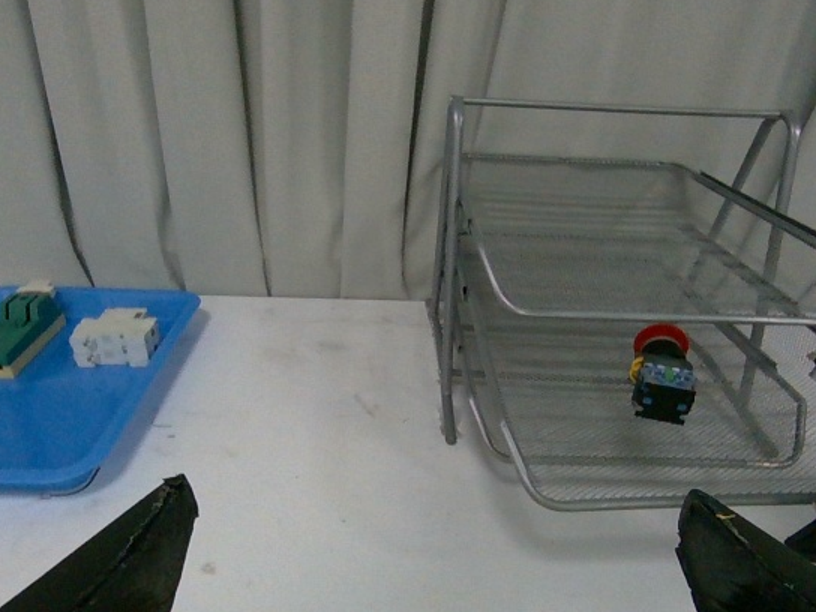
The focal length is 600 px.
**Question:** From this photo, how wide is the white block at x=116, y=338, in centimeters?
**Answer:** around 8.5 cm

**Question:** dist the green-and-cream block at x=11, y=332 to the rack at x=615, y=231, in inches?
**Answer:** around 26.0 in

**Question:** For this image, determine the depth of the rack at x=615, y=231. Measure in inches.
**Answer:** around 26.8 in

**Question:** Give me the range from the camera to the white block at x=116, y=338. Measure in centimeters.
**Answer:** around 58.3 cm

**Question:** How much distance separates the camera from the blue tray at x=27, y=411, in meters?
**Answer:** around 0.540 m

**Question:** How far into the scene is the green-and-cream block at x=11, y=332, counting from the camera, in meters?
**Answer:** around 0.606 m

